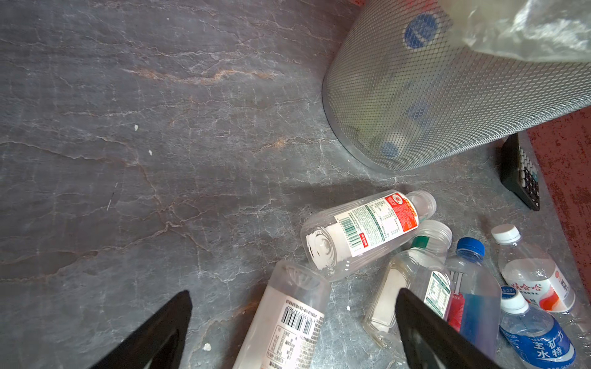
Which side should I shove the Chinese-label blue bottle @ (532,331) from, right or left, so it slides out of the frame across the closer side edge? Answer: left
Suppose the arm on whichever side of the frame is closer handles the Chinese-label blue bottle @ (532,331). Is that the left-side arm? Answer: no
